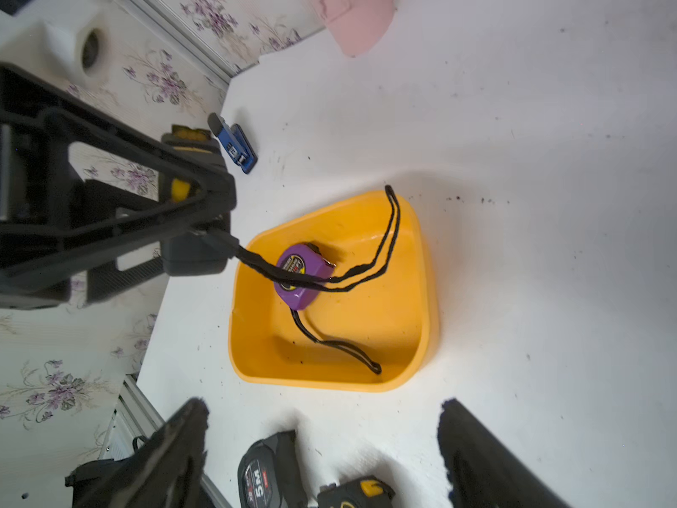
Does point 382,420 lie beyond 45cm of the camera? (Y/N)
N.
Checking: how far is point 516,263 from my camera right now in cm?
25.3cm.
How far is point 382,420 located from point 608,98 in cm?
32.1cm.
Which object has the greater depth, point 4,241 or point 599,216?
Point 599,216.
What's the camera's distance to point 87,318 in cm?
54.9cm.
Need depth of point 608,98 from the camera. Give it in cm.
24.8cm.
Is the separation between point 389,97 and the camera under 50cm? (Y/N)
Y.
